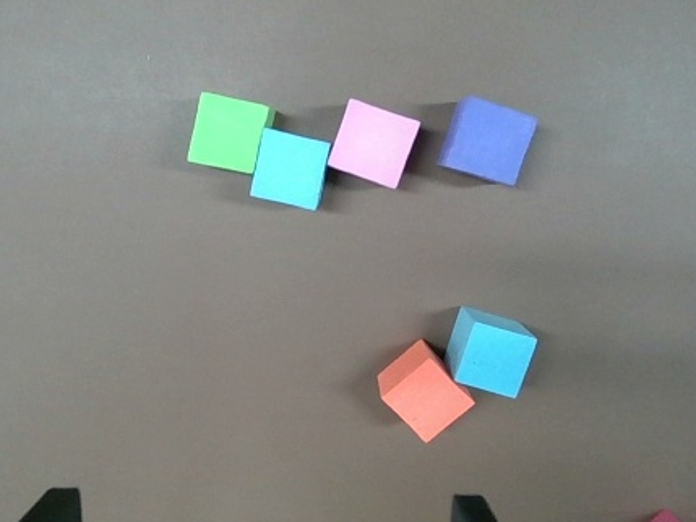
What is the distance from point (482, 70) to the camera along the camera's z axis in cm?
59.0

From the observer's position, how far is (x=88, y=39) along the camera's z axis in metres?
0.579

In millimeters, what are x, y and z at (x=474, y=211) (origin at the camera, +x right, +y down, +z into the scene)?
(119, -47, 611)

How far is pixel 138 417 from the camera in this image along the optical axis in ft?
2.096

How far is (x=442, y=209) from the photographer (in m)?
0.611

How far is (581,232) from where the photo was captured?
2.018 ft

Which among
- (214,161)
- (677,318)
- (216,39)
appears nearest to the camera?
(214,161)

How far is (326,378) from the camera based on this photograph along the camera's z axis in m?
0.635

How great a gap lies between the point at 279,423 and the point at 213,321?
12.7 centimetres

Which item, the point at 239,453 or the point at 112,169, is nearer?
the point at 112,169

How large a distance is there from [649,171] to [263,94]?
1.203 feet

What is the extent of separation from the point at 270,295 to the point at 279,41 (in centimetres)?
24.0

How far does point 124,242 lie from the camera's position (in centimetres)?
61.0

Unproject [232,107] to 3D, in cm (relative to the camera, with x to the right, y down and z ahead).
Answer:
(-9.8, -13.0, 53.4)

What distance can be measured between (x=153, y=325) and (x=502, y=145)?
1.224 ft

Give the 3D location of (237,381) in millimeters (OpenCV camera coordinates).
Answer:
(-113, 124, 634)

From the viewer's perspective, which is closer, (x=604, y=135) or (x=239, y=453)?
(x=604, y=135)

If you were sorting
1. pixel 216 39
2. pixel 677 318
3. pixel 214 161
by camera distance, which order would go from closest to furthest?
1. pixel 214 161
2. pixel 216 39
3. pixel 677 318

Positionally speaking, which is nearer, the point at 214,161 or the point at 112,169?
the point at 214,161

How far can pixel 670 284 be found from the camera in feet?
2.047

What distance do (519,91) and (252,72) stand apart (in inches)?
9.73

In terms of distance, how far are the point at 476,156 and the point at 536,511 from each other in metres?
0.381

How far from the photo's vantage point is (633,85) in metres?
0.594
